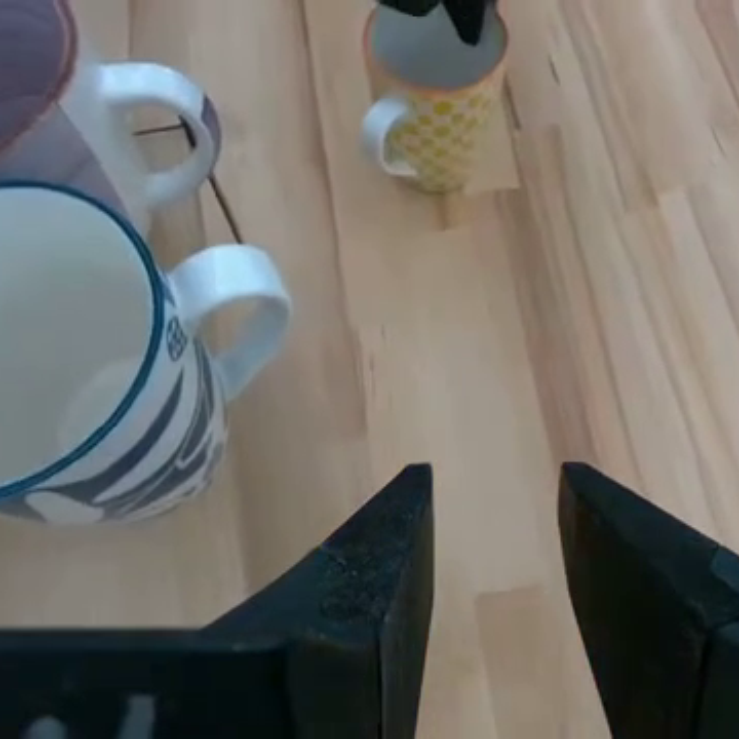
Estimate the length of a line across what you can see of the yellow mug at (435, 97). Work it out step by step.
Physical size ~ 7.1 cm
Edges: (381, 97), (498, 99)
Size in the image = sqrt((498 - 381)**2 + (99 - 97)**2) = 117 px
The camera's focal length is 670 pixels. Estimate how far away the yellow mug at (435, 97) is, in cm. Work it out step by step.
Depth = focal length * physical size / size in the image = 670 * 7.1 / 117 = 40.7 cm
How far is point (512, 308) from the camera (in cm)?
45.2
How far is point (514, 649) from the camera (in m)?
0.379
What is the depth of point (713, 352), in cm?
44.8
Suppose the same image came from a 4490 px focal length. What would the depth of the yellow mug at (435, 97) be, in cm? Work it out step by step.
Depth = focal length * physical size / size in the image = 4490 * 7.1 / 117 = 272.5 cm
